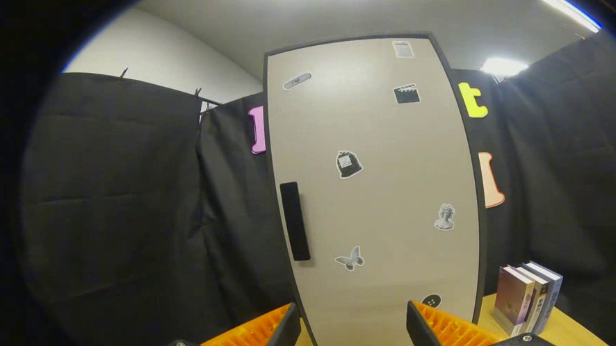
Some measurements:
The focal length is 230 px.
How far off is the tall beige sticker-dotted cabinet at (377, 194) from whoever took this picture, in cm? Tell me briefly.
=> Roughly 29.9cm.
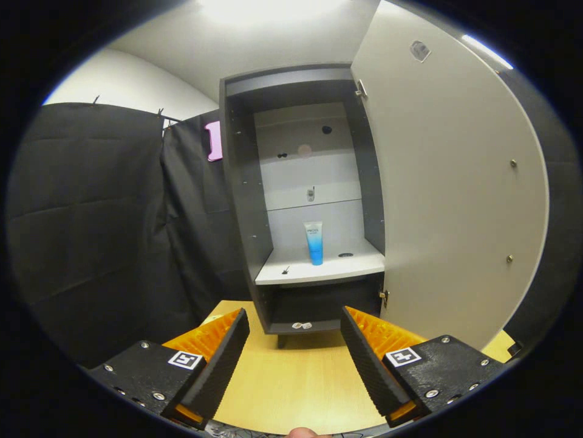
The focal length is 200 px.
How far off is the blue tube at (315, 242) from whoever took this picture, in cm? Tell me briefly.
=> Roughly 52.6cm.
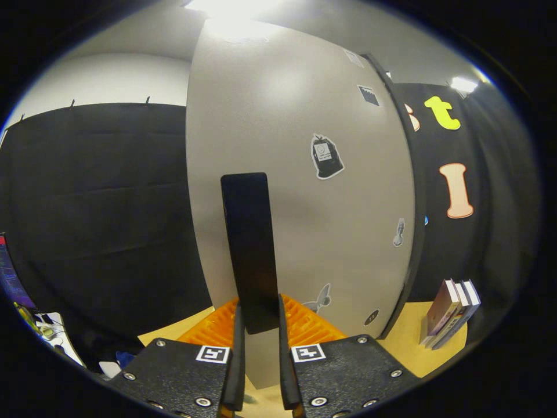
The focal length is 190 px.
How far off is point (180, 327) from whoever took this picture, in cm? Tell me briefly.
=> Roughly 53.0cm.
